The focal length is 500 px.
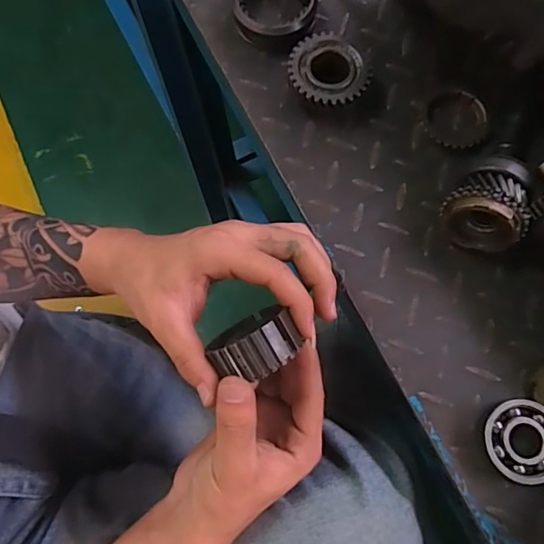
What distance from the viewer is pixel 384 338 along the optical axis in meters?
0.352

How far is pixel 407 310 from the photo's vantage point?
0.356 metres

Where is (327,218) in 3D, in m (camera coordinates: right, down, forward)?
(0.042, -0.040, 0.375)

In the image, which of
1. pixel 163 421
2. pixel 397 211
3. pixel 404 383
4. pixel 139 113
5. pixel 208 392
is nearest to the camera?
pixel 208 392

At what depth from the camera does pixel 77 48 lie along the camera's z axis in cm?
127.4

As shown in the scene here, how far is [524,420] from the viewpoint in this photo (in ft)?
1.060

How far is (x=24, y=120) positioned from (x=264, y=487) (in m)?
1.210

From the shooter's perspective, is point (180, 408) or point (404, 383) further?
point (180, 408)

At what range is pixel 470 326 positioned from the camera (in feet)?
1.164

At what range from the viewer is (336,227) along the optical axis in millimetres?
374

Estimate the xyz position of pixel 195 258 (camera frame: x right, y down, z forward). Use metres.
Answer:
(-0.045, -0.008, 0.294)

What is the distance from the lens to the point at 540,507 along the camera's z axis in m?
0.320

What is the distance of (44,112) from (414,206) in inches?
44.50

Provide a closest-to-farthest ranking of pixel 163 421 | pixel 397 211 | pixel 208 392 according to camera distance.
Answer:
pixel 208 392 < pixel 397 211 < pixel 163 421

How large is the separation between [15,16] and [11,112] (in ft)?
0.972

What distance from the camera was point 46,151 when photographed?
3.856 feet

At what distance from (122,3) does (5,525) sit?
972 mm

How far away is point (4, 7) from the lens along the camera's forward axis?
4.334 ft

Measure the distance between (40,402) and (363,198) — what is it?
12.22 inches

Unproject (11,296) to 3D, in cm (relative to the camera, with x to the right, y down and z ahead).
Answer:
(-20.0, 1.9, 38.2)

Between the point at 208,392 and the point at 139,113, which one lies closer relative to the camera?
the point at 208,392

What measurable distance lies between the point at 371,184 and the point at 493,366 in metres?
0.159
